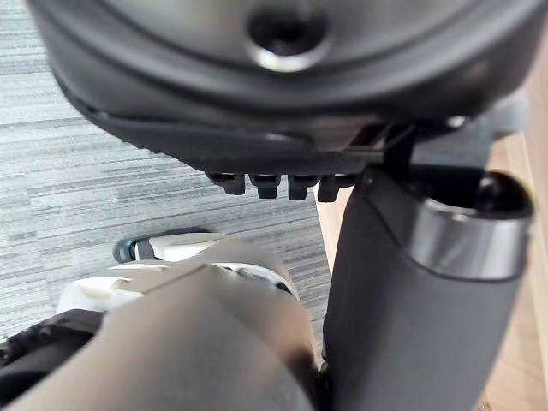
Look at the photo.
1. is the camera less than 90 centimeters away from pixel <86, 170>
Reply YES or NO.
YES
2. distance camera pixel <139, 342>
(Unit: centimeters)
About 6.5 centimeters.
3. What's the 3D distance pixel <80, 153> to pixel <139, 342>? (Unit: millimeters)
Roughly 623 millimeters.
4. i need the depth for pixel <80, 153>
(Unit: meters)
Around 0.526 meters.
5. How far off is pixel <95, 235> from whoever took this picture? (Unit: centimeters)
52.9 centimeters from the camera.
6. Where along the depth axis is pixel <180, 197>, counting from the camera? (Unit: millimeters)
The depth is 577 millimeters.
